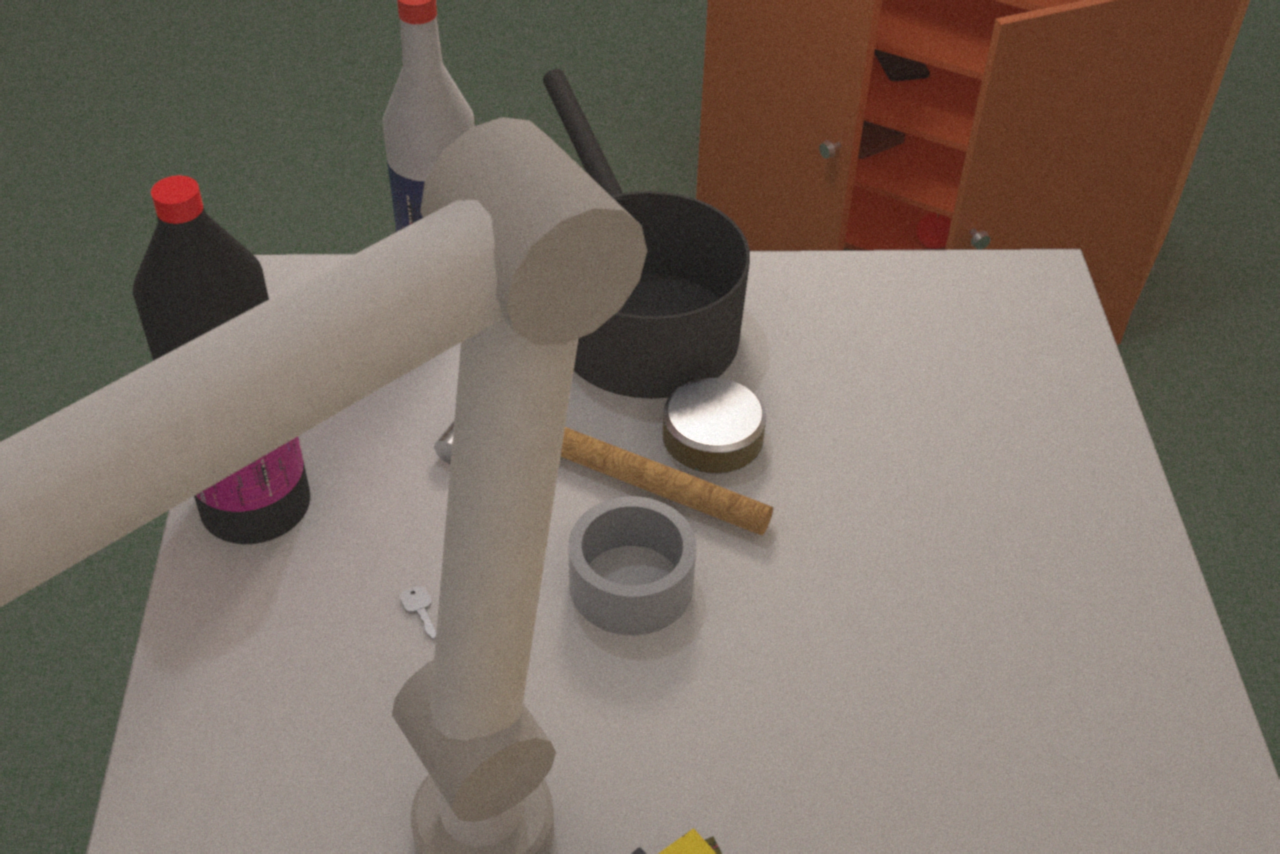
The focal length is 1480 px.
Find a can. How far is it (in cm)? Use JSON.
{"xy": [713, 426], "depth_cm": 120.6}
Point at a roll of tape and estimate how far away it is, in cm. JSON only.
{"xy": [638, 531], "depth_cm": 115.0}
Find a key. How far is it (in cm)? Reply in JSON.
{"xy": [419, 606], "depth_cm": 111.4}
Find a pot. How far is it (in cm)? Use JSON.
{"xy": [668, 284], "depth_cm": 137.4}
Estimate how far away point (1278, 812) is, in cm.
101.3
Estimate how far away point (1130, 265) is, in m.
2.27
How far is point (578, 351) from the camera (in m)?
1.27
